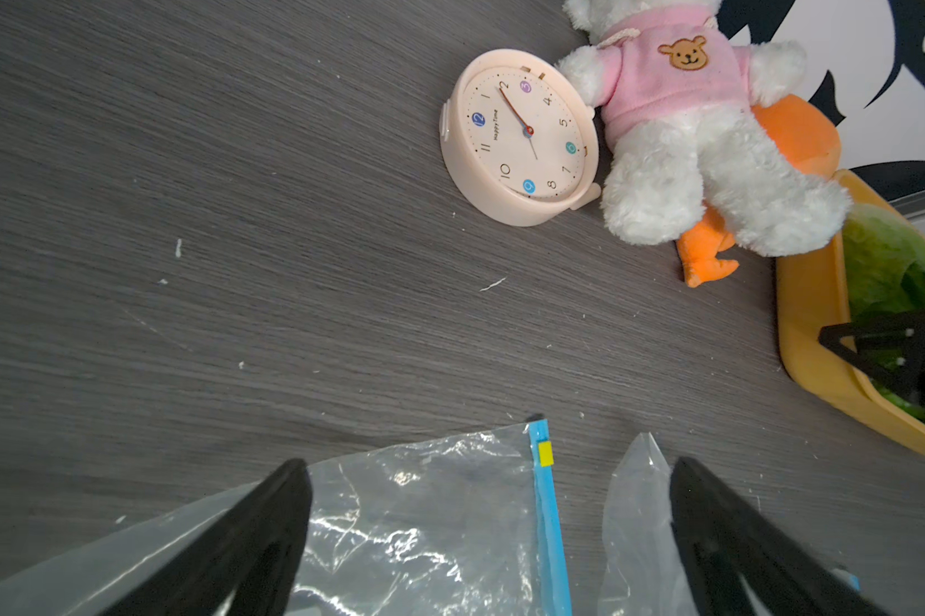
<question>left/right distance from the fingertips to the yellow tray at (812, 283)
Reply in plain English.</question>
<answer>About 32.9 centimeters right.</answer>
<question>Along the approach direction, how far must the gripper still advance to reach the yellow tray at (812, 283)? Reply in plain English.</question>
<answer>The yellow tray at (812, 283): 26.3 centimeters.</answer>
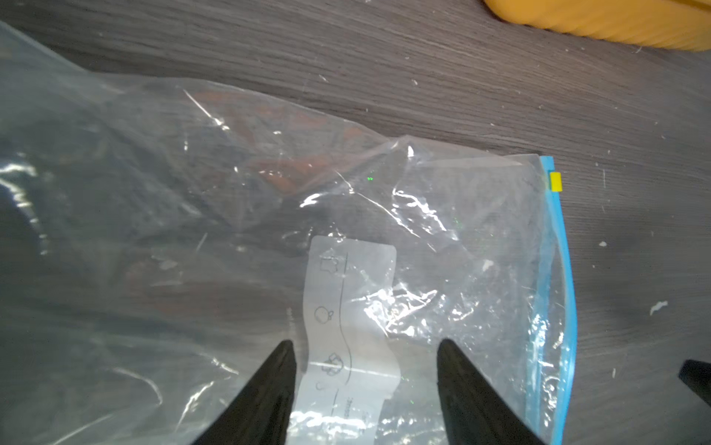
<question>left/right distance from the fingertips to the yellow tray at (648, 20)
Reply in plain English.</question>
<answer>About 21.6 centimeters right.</answer>
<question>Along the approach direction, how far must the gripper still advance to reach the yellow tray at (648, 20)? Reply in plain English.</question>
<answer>The yellow tray at (648, 20): 16.5 centimeters.</answer>
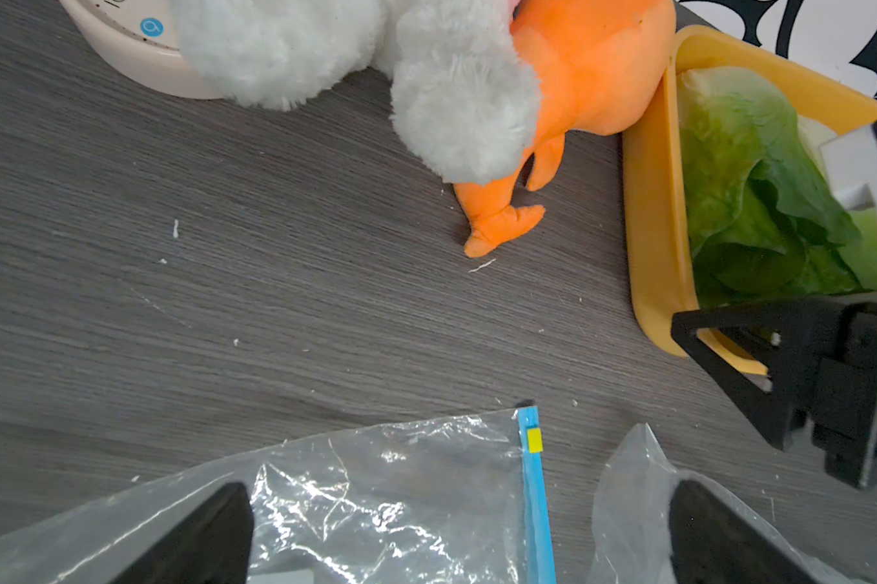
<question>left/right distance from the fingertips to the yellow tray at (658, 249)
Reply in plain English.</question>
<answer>About 14.4 centimeters right.</answer>
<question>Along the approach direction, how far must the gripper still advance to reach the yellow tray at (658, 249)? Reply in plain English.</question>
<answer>The yellow tray at (658, 249): 21.2 centimeters.</answer>
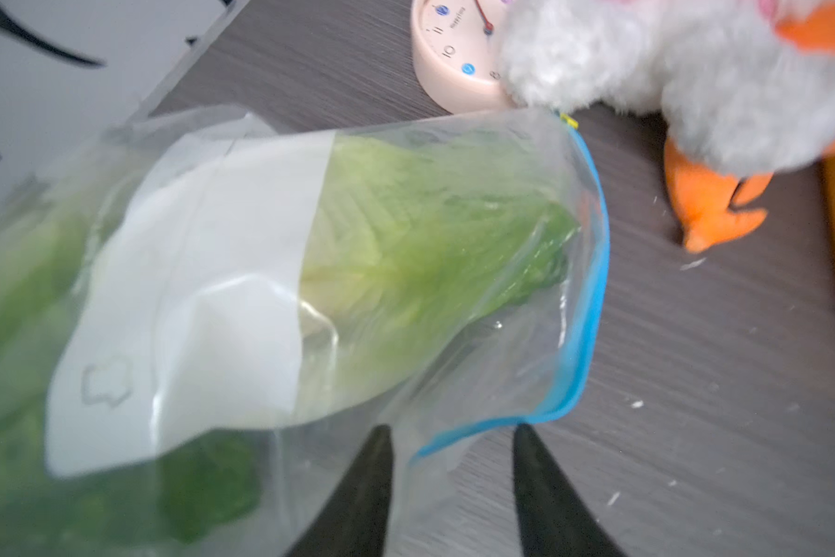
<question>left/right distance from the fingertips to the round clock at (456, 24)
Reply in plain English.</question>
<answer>About 0.6 centimeters right.</answer>
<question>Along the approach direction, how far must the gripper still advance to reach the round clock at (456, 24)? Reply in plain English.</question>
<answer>The round clock at (456, 24): 20.9 centimeters.</answer>
